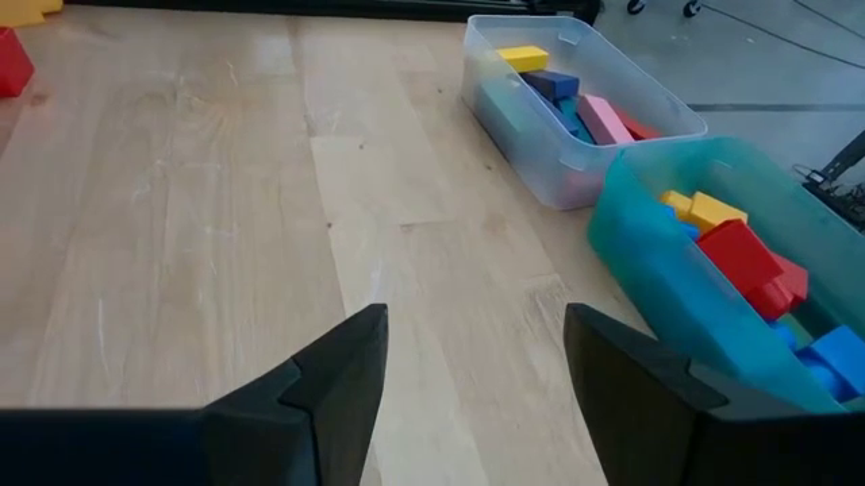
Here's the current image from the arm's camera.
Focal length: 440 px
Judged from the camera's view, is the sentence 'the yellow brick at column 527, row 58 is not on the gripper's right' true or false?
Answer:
False
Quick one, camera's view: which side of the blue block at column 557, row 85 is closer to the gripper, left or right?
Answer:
Left
